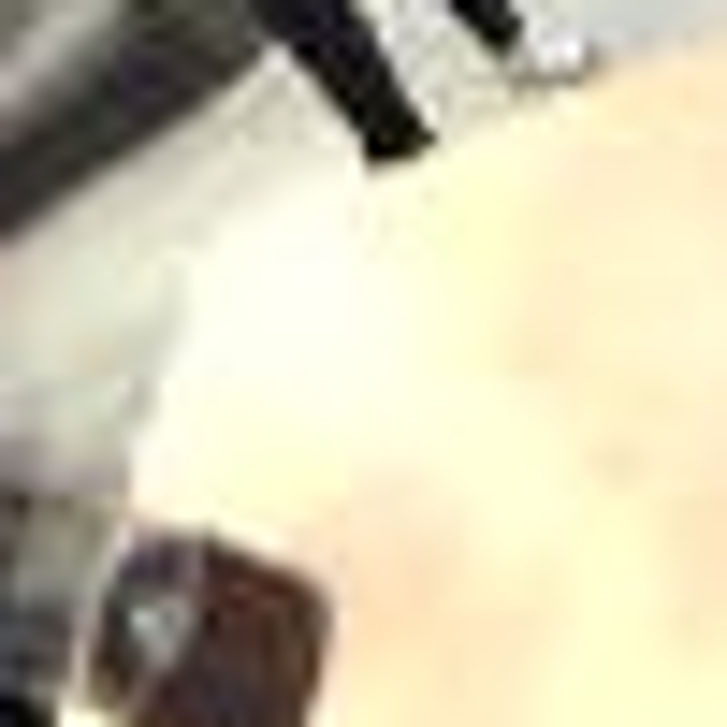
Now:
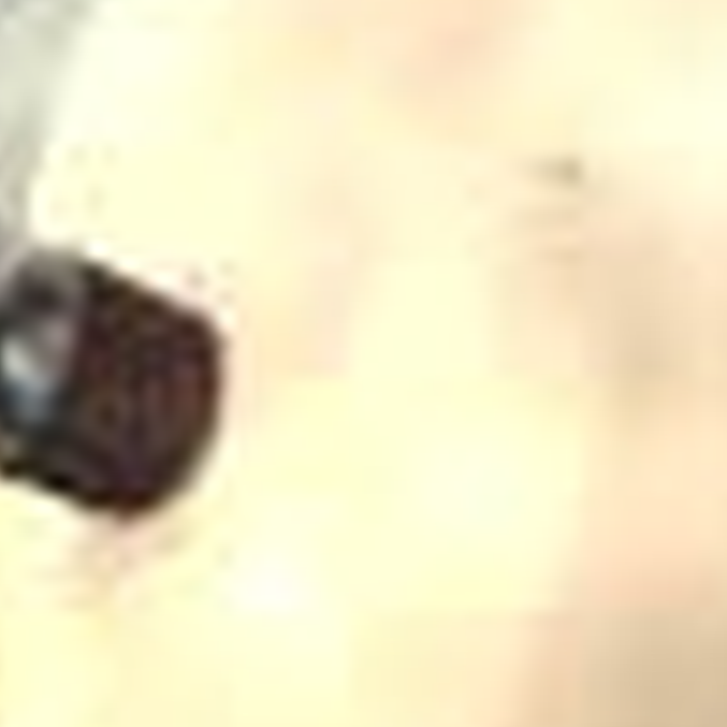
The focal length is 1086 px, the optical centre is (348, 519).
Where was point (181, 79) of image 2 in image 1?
[288, 352]
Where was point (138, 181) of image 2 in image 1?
[248, 450]
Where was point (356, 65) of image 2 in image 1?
[454, 333]
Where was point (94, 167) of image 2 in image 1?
[208, 443]
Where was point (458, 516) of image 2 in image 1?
out of view
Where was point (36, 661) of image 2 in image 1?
out of view
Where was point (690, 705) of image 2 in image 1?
out of view
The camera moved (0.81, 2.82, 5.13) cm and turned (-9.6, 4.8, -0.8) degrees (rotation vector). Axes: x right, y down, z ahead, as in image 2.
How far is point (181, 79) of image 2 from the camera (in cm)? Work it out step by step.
Same point in image 1: (288, 352)
Lens distortion: too large to triangulate
Depth by eye ≈ 65.7 cm
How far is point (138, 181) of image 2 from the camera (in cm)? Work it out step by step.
Same point in image 1: (248, 450)
Lens distortion: too large to triangulate
Depth by eye ≈ 65.9 cm
